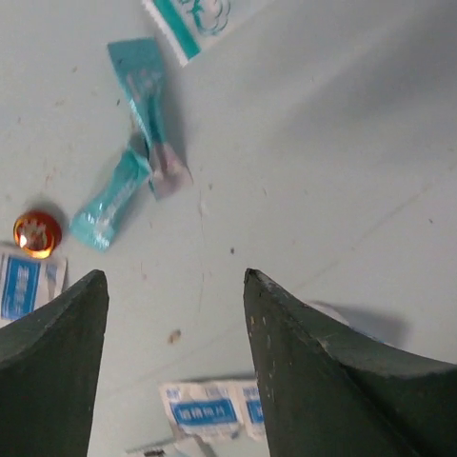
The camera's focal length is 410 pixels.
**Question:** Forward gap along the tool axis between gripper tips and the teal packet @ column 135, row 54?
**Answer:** around 9 cm

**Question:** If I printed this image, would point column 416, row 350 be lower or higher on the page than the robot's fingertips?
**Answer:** lower

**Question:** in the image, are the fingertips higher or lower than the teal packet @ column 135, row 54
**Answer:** lower

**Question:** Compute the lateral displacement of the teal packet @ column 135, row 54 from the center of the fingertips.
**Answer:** left by 2 cm

